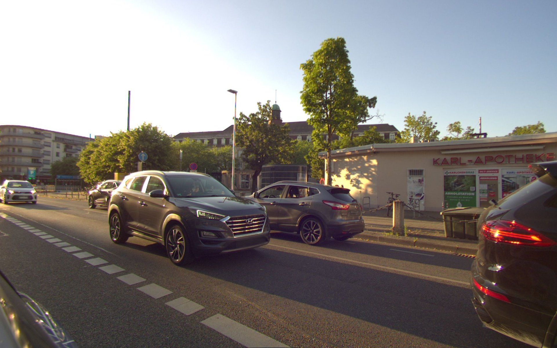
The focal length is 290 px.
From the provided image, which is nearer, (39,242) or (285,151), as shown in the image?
(39,242)

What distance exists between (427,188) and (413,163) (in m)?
1.65

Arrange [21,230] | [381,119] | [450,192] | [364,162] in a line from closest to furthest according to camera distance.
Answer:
1. [21,230]
2. [450,192]
3. [364,162]
4. [381,119]

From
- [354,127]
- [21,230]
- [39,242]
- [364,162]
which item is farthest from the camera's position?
[364,162]

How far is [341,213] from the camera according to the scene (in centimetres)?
694

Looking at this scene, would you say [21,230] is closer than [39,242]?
No

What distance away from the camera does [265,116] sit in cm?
2278

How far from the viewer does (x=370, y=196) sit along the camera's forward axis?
61.6 ft

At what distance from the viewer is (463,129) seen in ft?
127

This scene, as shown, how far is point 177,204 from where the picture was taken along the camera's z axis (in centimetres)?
506

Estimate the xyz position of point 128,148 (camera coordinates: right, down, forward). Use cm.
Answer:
(-1419, -232, 2813)

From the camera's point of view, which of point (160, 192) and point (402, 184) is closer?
point (160, 192)

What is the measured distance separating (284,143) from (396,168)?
32.6 feet

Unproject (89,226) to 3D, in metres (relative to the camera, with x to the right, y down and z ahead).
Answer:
(-5.93, 1.65, 9.28)

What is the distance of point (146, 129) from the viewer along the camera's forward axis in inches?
1137

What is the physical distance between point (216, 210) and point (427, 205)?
1596 centimetres

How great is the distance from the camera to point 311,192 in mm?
8546

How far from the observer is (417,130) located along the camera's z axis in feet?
113

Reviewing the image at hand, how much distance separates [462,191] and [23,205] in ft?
86.6

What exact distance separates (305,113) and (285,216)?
4.89 metres

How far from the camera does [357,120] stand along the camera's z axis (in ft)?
39.0

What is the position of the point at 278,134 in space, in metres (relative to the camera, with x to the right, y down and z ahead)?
(0.35, -2.68, 20.81)

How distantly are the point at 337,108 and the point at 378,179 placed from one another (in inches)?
361
